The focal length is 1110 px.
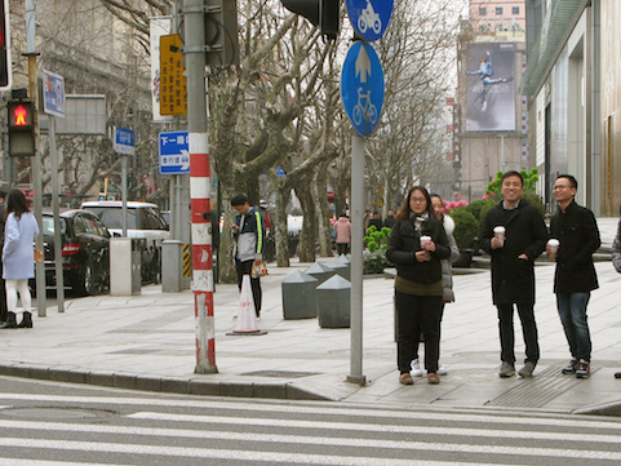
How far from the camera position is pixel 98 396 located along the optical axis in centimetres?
960

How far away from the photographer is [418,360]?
10604 mm

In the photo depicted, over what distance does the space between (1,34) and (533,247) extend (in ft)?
23.7

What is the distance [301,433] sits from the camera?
771cm

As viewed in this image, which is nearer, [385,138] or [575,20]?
[385,138]

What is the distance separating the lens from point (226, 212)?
27.3 m

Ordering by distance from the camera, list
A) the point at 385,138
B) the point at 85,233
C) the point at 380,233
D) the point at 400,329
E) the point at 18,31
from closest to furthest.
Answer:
the point at 400,329
the point at 85,233
the point at 380,233
the point at 18,31
the point at 385,138

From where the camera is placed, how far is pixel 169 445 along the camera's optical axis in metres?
7.21

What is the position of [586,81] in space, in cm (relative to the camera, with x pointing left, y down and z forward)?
(-1430, -782, 5704)

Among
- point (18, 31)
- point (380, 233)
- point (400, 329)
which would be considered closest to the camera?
point (400, 329)

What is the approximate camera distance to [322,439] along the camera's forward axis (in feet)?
24.5

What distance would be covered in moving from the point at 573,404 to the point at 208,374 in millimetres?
3363

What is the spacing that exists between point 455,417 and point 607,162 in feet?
141

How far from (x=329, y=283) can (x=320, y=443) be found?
777 cm

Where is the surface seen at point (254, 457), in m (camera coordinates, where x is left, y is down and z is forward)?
(0.34, 1.38, 6.82)

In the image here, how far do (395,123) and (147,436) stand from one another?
40288 mm

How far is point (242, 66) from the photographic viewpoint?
24787 mm

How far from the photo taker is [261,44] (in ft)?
92.3

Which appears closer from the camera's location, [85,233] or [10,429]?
[10,429]

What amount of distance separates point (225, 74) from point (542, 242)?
14317mm

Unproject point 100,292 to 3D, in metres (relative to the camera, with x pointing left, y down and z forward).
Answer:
(4.31, 1.22, 22.91)

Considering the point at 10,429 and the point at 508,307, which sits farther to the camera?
the point at 508,307

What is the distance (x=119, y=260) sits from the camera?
22.2m
